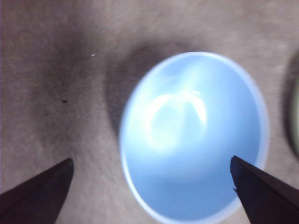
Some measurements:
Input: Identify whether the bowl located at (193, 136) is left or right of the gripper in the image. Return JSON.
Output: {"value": "right"}
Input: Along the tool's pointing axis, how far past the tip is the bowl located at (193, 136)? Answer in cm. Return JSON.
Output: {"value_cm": 9.9}
